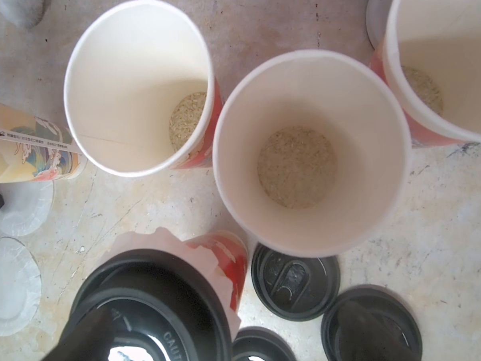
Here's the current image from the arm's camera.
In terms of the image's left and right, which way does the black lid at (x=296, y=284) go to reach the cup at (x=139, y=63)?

left

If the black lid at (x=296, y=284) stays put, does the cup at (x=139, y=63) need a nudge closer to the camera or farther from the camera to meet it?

farther

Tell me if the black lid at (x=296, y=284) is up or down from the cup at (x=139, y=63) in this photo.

down

